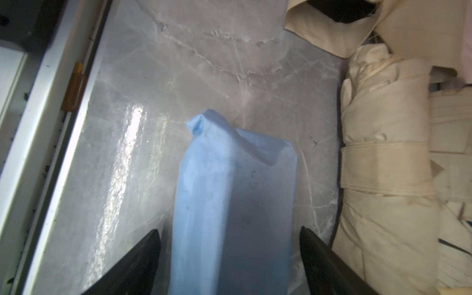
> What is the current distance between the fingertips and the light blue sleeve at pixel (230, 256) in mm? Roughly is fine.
The fingertips are 19 mm from the light blue sleeve at pixel (230, 256).
